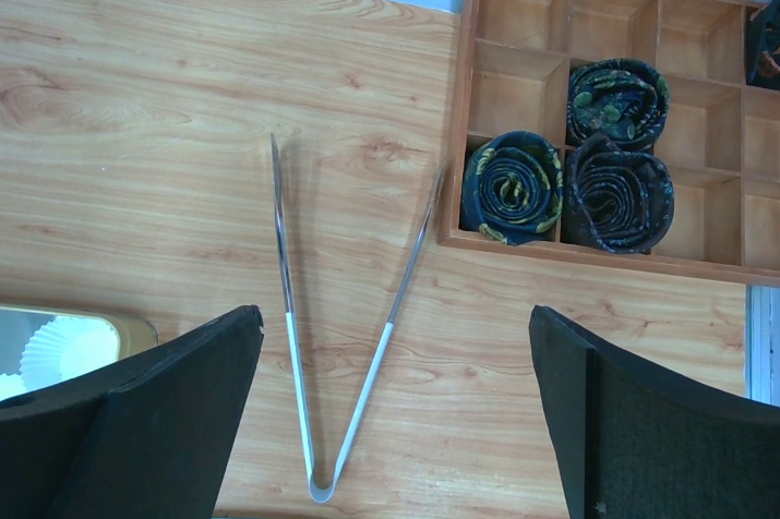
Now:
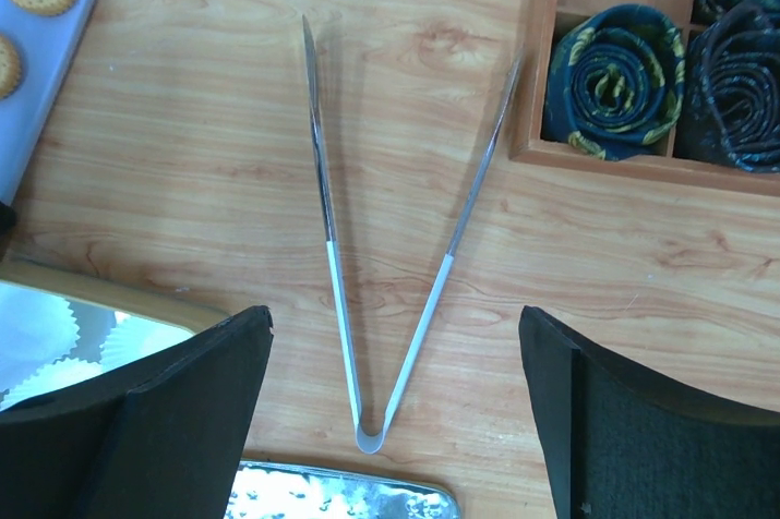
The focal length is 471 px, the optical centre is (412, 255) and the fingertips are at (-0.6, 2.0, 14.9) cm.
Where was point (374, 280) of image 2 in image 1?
[326, 346]
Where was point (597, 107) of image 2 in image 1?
[502, 204]
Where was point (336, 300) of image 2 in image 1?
[293, 363]
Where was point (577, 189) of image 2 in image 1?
[493, 267]
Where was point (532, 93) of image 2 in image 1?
[452, 193]
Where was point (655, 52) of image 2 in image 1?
[541, 165]
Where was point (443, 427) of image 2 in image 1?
[387, 477]
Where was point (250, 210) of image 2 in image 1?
[218, 287]
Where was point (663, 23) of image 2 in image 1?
[545, 145]
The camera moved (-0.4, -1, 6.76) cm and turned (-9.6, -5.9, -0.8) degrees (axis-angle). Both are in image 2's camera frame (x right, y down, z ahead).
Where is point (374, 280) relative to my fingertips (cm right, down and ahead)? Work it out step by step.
Same point in image 1: (326, 346)
Lens distortion: small
Corrected for the turn = (326, 346) rotated by (9.6, 5.9, 0.8) degrees = (376, 264)
Parallax in y = 264 - 280 = -16 px
Pixels from centre = 264 - 255 = 9 px
Depth = (focal length * move down - pixels from centre * move ahead) / parallax = (471 * (-1) - 9 * 6.76) / (-16) = (-471 - 60.84) / (-16) = -531.84 / (-16) = 33.2 cm
Right of the camera = (x - centre x) * depth / focal length = (374 - 412) * 33.2 / 471 = -2.7 cm
Down from the camera = (y - centre y) * depth / focal length = (280 - 255) * 33.2 / 471 = 1.8 cm
Offset = (right, down, depth) - fingertips = (-2.7, 1.8, 33.2) - (-0.6, 2.0, 14.9) = (-2.1, -0.2, 18.3) cm
Between the fingers? no
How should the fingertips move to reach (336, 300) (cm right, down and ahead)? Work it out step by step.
Same point in image 1: (293, 363)
Lens distortion: small
Corrected for the turn = (293, 363) rotated by (9.6, 5.9, 0.8) degrees = (345, 280)
Parallax in y = 280 - 300 = -20 px
Pixels from centre = 280 - 255 = 25 px
Depth = (focal length * move down - pixels from centre * move ahead) / parallax = (471 * (-1) - 25 * 6.76) / (-20) = (-471 - 169) / (-20) = -640 / (-20) = 32.0 cm
Right of the camera = (x - centre x) * depth / focal length = (336 - 412) * 32.0 / 471 = -5.2 cm
Down from the camera = (y - centre y) * depth / focal length = (300 - 255) * 32.0 / 471 = 3.1 cm
Offset = (right, down, depth) - fingertips = (-5.2, 3.1, 32.0) - (-0.6, 2.0, 14.9) = (-4.6, 1.1, 17.1) cm
Between the fingers? no
